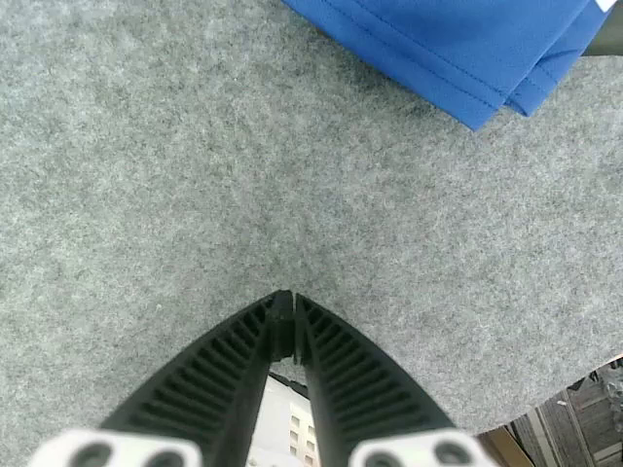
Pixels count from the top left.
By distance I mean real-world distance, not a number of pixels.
As the crow flies, pixel (59, 284) to pixel (220, 112) is 12.0 cm.
The distance from the camera to pixel (407, 79) comes out to 19.3 cm.
Pixel (140, 28) and pixel (407, 79) sit about 12.4 cm from each other.
In camera coordinates, pixel (59, 284) has a depth of 22.5 cm.
Measured from the camera, pixel (57, 114) is 20.8 cm away.
Pixel (38, 107) has a depth from the camera of 20.7 cm.
Along the camera's viewing axis, pixel (607, 106) is 21.8 cm out.
